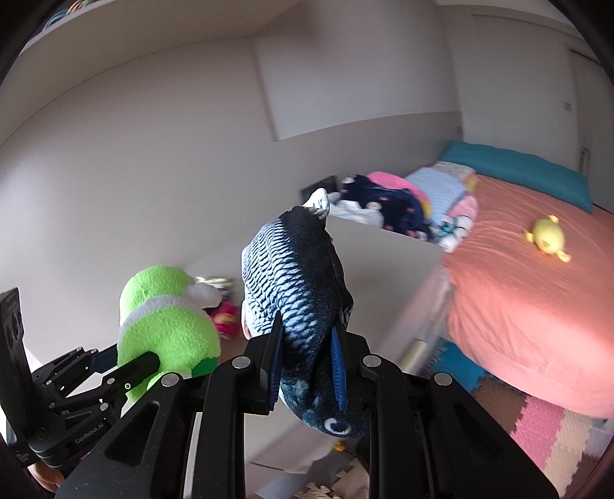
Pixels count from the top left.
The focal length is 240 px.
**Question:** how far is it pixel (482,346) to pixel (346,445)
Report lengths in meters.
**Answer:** Straight line: 0.662 meters.

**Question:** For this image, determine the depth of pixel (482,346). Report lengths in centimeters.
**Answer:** Approximately 68.7 centimeters.

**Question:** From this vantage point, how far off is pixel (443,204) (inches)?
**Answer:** Around 33.3 inches.

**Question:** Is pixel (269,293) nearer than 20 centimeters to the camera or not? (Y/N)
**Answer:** Y.

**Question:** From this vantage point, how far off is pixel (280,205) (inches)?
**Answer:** That's 28.5 inches.

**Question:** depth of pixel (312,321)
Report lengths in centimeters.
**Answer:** Close to 10.4 centimeters.

